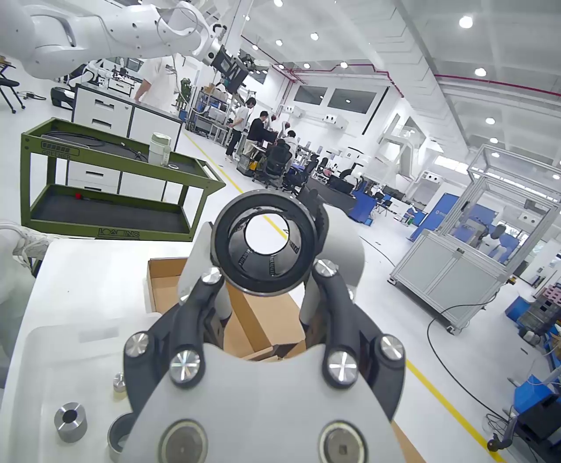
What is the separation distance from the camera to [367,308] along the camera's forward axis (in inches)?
80.14

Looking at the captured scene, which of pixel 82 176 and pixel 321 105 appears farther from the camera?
pixel 321 105

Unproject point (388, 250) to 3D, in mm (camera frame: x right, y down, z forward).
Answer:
(2407, 578, 4441)

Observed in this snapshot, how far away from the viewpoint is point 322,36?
18.934 ft

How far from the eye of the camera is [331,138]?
8112mm

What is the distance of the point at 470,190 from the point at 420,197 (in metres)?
6.841

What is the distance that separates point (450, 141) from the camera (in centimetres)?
733.4

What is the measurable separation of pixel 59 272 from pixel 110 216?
60.7 cm

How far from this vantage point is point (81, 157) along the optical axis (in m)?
0.692

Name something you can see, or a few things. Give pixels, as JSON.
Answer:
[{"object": "cylinder", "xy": [262, 280]}]

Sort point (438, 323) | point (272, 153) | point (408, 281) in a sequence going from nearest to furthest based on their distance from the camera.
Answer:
point (438, 323) → point (408, 281) → point (272, 153)

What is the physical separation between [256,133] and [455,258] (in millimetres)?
4301

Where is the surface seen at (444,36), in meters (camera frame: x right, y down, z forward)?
(3.474, -3.865, 3.888)

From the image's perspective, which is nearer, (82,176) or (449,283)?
(82,176)

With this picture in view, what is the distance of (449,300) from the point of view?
7.707 feet

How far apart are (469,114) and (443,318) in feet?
22.607

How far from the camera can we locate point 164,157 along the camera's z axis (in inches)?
36.48

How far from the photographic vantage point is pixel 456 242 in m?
2.381
